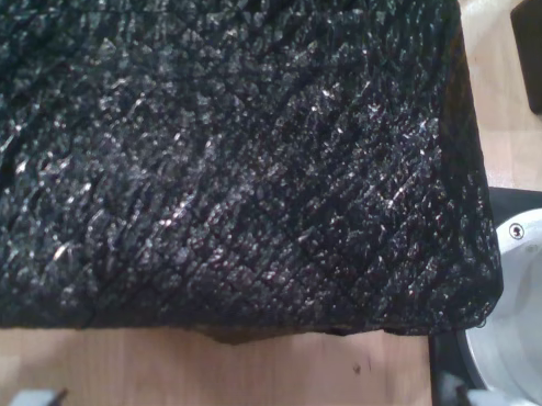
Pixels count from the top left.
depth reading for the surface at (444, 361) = 33.1 cm
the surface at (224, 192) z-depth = 22.0 cm
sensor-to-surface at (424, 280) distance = 23.7 cm
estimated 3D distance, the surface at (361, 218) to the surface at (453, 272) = 4.1 cm
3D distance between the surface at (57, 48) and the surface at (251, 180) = 7.5 cm
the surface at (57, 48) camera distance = 22.0 cm
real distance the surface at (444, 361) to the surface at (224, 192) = 17.1 cm
